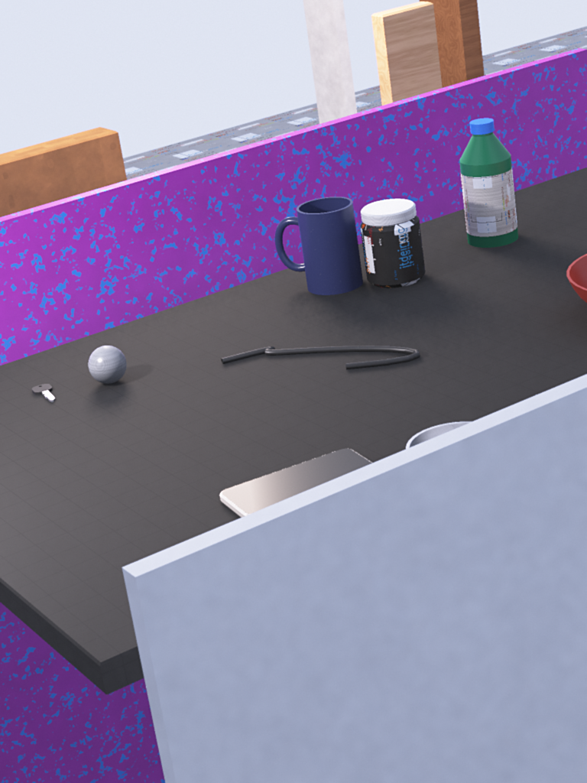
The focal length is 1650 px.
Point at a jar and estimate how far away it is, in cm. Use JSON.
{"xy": [392, 243], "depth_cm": 199.9}
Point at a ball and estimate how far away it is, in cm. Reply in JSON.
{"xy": [107, 364], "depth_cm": 183.5}
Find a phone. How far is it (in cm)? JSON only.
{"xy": [290, 481], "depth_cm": 153.9}
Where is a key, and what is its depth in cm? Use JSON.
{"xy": [43, 391], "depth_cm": 185.8}
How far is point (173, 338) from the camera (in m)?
1.970
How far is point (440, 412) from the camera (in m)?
1.659
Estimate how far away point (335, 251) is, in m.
2.015
